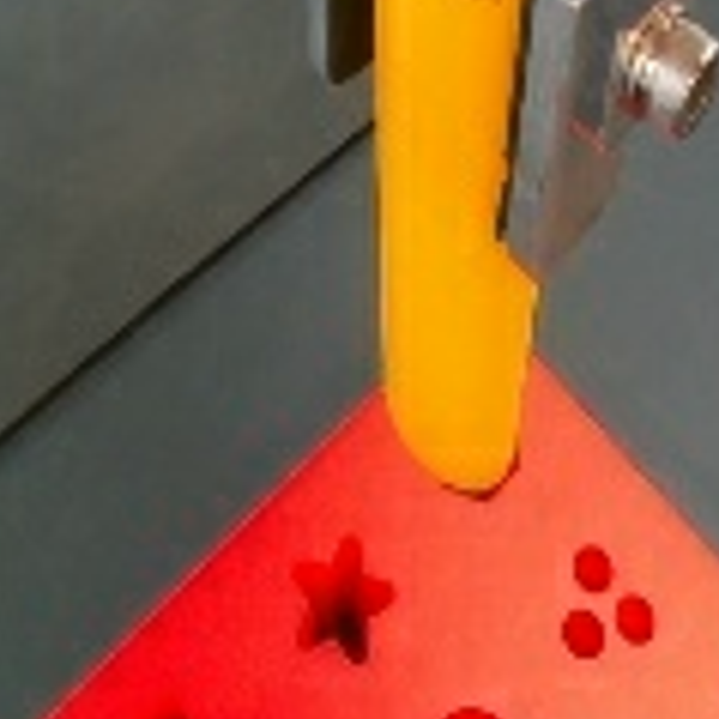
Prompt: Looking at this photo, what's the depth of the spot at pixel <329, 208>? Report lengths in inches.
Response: 19.2

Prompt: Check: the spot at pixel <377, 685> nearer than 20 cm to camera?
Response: No

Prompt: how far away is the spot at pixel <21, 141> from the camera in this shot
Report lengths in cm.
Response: 41.4

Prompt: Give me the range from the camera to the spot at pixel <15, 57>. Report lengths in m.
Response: 0.408

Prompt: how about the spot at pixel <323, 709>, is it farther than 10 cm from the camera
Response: Yes

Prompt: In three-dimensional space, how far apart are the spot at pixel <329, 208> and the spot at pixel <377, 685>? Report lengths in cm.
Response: 21.3

